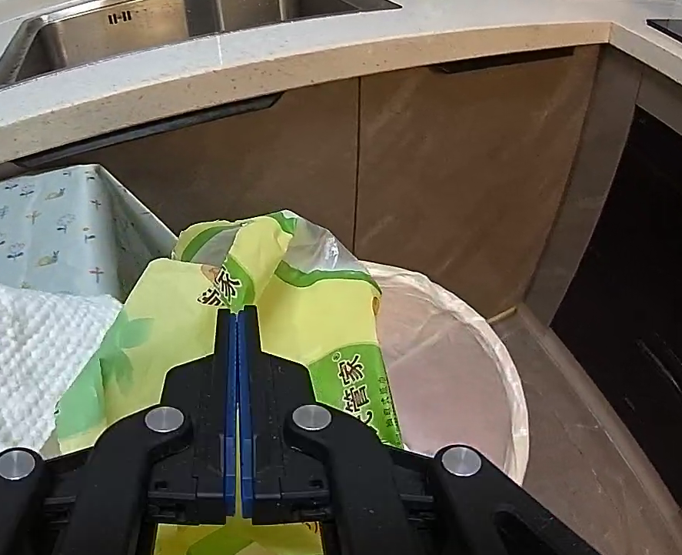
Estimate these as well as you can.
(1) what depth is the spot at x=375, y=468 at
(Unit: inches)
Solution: approximately 2.9 in
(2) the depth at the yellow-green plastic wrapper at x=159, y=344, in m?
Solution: approximately 0.136 m
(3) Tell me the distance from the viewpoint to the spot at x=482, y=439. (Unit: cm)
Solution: approximately 31.4 cm
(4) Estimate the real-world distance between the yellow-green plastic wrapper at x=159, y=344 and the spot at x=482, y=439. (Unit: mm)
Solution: approximately 255 mm
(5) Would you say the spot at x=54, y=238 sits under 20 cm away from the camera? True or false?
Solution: false
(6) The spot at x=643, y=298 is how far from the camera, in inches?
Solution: approximately 32.1 in
